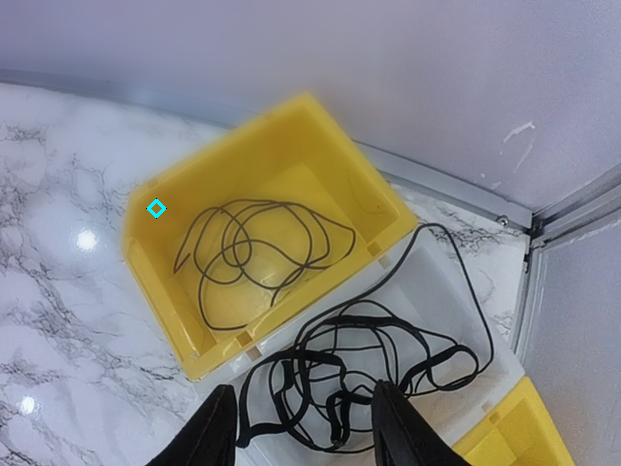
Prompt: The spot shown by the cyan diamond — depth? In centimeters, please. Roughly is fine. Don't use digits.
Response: Twenty-one centimetres.

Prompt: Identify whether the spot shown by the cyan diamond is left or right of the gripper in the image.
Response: Left.

